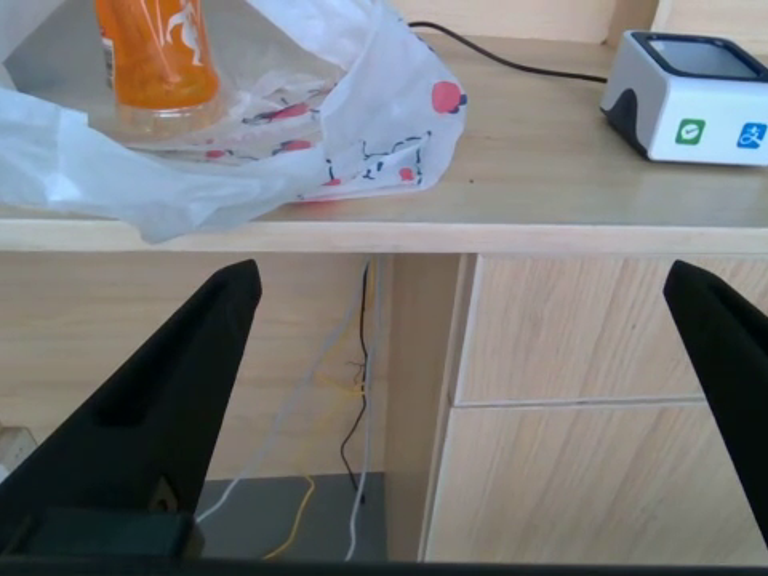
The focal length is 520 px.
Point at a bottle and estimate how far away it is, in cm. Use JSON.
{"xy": [152, 29], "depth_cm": 31.2}
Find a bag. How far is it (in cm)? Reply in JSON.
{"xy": [341, 127], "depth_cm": 27.3}
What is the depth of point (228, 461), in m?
1.08
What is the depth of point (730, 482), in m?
0.51
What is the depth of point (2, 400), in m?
0.95
